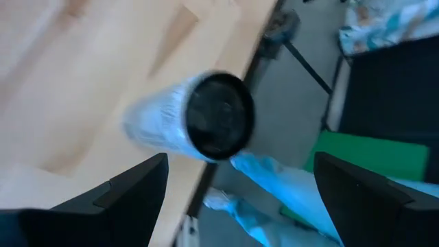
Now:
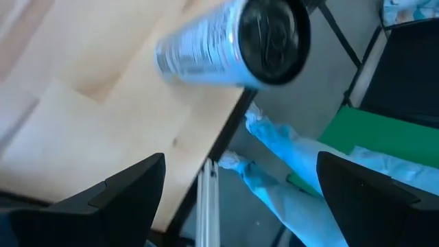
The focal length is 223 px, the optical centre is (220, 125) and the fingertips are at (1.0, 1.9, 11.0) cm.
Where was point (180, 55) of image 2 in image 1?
[141, 130]
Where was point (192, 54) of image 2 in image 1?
[152, 132]
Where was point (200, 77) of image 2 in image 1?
[163, 148]
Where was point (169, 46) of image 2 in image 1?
[132, 120]
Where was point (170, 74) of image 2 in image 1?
[137, 141]
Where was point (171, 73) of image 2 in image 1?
[138, 140]
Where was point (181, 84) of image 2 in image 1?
[148, 149]
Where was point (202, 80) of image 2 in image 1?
[165, 149]
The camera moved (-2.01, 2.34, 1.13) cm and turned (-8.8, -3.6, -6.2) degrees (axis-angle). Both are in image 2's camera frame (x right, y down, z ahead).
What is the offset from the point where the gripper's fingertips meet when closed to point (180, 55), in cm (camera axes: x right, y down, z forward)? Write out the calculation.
Match in image 1: (141, 130)
Lens distortion: small
With the camera's turn undone = (141, 130) rotated by (8.8, 3.6, 6.2) degrees = (157, 88)
Shift in y = 88 − 55 = 33 px
Pixels from centre = 88 − 125 = -37 px
Depth = (focal length × move down − pixels from centre × move ahead) / shift = (223 × 2.34 − (-37) × 1.13) / 33 = (521.82 − (-41.81)) / 33 = 563.63 / 33 = 17.1 cm
Right of the camera = (x − centre x) × depth / focal length = (180 − 220) × 17.1 / 223 = -3.1 cm
Down from the camera = (y − centre y) × depth / focal length = (55 − 125) × 17.1 / 223 = -5.4 cm
Offset = (right, down, depth) − fingertips = (-3.1, -5.4, 17.1) − (1.0, 1.9, 11.0) = (-4.1, -7.3, 6.1) cm
Between the fingers? no
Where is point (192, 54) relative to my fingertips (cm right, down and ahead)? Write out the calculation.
Match in image 1: (152, 132)
Lens distortion: small
With the camera's turn undone = (152, 132) rotated by (8.8, 3.6, 6.2) degrees = (168, 91)
Shift in y = 91 − 54 = 37 px
Pixels from centre = 91 − 125 = -34 px
Depth = (focal length × move down − pixels from centre × move ahead) / shift = (223 × 2.34 − (-34) × 1.13) / 37 = (521.82 − (-38.42)) / 37 = 560.24 / 37 = 15.1 cm
Right of the camera = (x − centre x) × depth / focal length = (192 − 220) × 15.1 / 223 = -1.9 cm
Down from the camera = (y − centre y) × depth / focal length = (54 − 125) × 15.1 / 223 = -4.8 cm
Offset = (right, down, depth) − fingertips = (-1.9, -4.8, 15.1) − (1.0, 1.9, 11.0) = (-2.9, -6.7, 4.1) cm
Between the fingers? no
